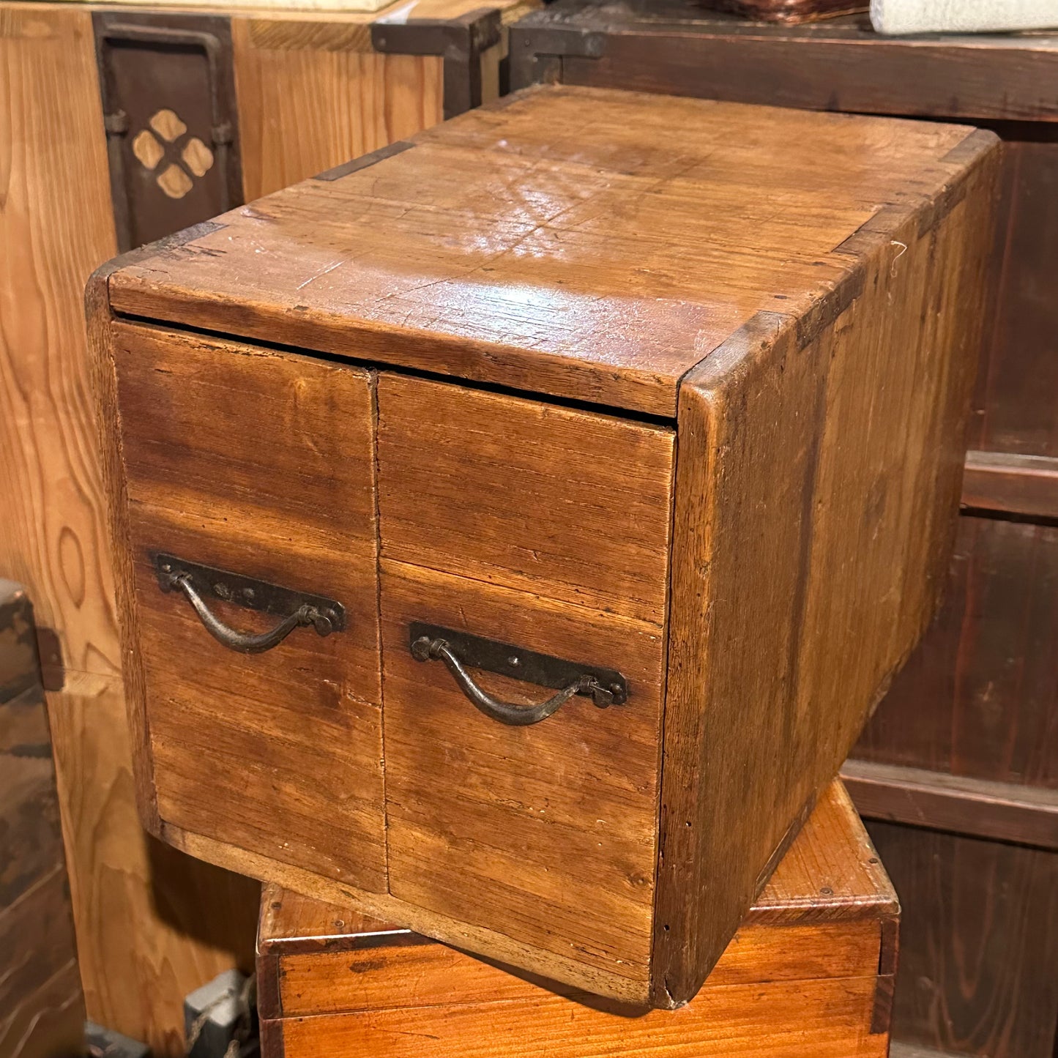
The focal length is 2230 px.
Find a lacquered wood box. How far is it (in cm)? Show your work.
Pixel: (539, 513)
Edge pixels: (190, 850), (952, 126)
Apparent size = √((952 - 190)² + (850 - 126)²) = 1051 px
True size ≈ 48.1 cm
Distance = focal length × true size / apparent size = 2230 × 48.1 / 1051 = 102.1 cm
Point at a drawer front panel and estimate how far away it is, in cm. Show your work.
Pixel: (280, 528)
Edge pixels: (221, 342), (302, 867)
Apparent size = √((302 - 221)² + (867 - 342)²) = 531 px
True size ≈ 24.9 cm
Distance = focal length × true size / apparent size = 2230 × 24.9 / 531 = 104.6 cm
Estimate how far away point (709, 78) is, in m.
1.26
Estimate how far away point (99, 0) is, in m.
1.34
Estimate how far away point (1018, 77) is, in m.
1.21
